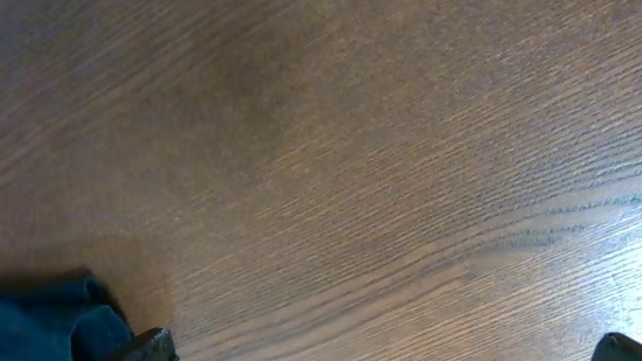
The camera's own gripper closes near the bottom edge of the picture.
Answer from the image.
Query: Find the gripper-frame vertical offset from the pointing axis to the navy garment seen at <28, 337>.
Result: 114 mm down
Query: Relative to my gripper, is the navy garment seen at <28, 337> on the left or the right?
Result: left
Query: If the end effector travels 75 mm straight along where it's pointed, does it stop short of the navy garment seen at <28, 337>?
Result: Yes
